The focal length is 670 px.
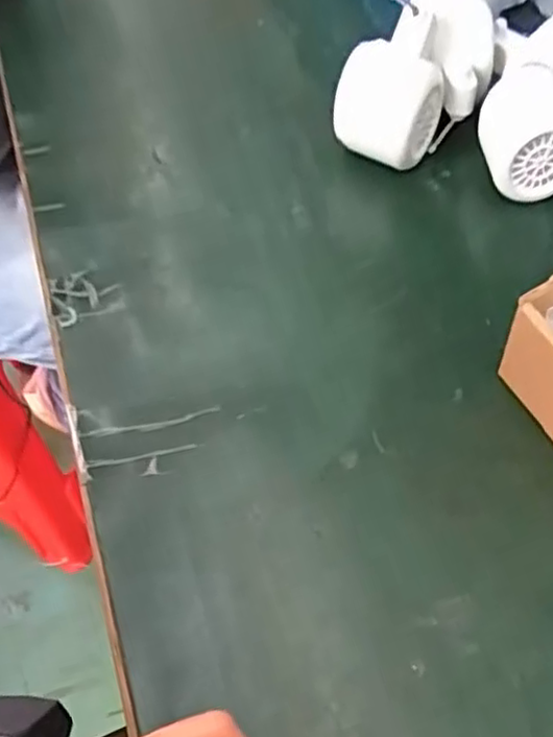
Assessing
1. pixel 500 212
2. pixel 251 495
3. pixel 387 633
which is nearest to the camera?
pixel 387 633

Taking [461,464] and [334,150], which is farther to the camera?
[334,150]

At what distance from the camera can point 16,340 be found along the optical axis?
2.282 ft

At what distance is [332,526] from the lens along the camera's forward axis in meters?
0.32

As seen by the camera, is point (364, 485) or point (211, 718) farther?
point (364, 485)

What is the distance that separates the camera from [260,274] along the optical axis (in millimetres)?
430

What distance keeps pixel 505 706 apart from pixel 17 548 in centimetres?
102.0

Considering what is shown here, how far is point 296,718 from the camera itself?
25.9 cm

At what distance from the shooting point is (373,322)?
0.40 meters

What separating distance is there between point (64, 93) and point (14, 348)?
25.6cm

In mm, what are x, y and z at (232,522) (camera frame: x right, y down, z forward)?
(-21, 77, 322)

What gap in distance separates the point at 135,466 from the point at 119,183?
0.20 meters

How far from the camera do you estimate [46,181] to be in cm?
48.4

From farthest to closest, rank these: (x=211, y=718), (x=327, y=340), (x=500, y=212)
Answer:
(x=500, y=212), (x=327, y=340), (x=211, y=718)

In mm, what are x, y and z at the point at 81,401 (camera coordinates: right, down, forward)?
(-99, 23, 371)

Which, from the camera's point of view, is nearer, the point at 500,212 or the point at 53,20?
the point at 500,212

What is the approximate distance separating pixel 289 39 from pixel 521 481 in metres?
0.41

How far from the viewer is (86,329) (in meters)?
0.41

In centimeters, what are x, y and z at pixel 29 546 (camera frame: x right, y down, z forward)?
(-40.4, 30.4, 111.9)

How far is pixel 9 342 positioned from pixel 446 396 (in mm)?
473

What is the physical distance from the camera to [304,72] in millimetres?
570

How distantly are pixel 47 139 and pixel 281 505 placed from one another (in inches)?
12.25

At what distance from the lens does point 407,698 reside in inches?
10.27
